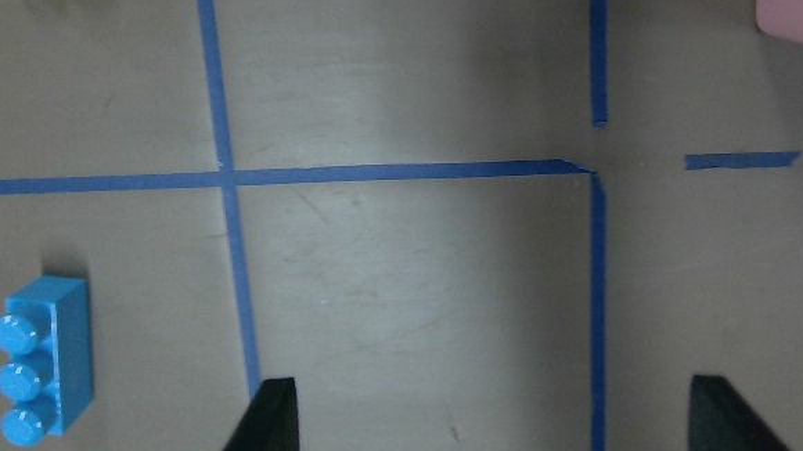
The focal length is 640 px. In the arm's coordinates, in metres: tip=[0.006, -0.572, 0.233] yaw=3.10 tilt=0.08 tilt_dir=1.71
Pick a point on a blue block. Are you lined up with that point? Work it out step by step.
Blue block: pixel (44, 325)
Spot straight below the gripper: (462, 168)
Gap right in the picture ~ -0.264 m
Gap up in the picture ~ -0.087 m
Picture right, in the arm's axes = (cos(yaw), sin(yaw)) = (cos(3.10), sin(3.10)) = (-0.999, 0.042)
Picture up, in the arm's axes = (-sin(yaw), cos(yaw)) = (-0.042, -0.999)
Move = gap right * picture right + gap up * picture up = -0.264 * (-0.999, 0.042) + (-0.087) * (-0.042, -0.999) = (0.267, 0.076) m
Goal = tip + move = (0.006, -0.572) + (0.267, 0.076) = (0.273, -0.496) m
Length of the move = sqrt(0.267**2 + 0.076**2) = 0.278 m
Lined up (within 0.02 m)? 0.278 >= 0.02, so no
